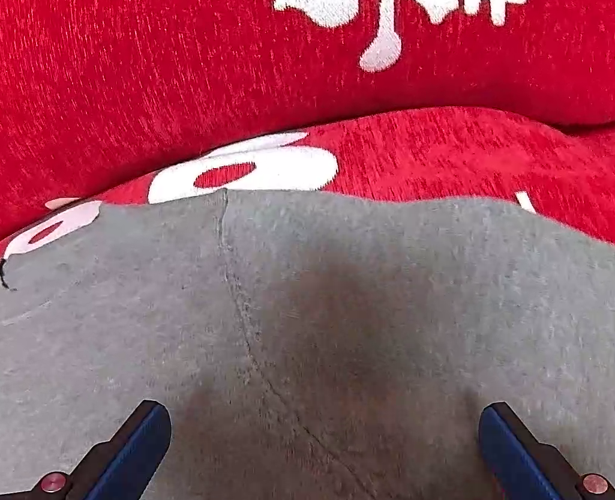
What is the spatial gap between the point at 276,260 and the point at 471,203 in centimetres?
9.8

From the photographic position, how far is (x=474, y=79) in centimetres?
24.4

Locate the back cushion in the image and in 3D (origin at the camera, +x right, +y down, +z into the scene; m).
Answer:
(138, 37), at (-0.110, -0.143, 0.196)

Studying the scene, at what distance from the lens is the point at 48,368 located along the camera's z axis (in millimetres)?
164

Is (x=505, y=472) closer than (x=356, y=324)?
Yes

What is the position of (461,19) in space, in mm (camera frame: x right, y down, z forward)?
(103, -164, 205)

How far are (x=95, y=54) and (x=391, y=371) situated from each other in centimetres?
26.2

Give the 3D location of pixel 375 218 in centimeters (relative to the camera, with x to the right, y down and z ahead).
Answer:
(3.4, -1.6, 18.2)

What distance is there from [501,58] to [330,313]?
23.4 cm

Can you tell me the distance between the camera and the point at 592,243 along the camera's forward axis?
0.484ft

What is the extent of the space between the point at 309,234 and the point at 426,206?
0.060m

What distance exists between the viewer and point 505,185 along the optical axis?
202 millimetres

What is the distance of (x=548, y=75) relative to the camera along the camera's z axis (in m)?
0.234

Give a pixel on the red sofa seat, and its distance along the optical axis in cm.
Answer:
(588, 168), 21.8 cm

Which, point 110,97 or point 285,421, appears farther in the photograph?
point 110,97

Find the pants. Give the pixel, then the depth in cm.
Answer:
[332,356], 13.7 cm

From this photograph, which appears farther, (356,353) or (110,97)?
(110,97)

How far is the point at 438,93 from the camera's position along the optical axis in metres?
0.259

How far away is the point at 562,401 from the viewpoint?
0.105 m

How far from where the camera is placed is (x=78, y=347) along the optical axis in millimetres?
169
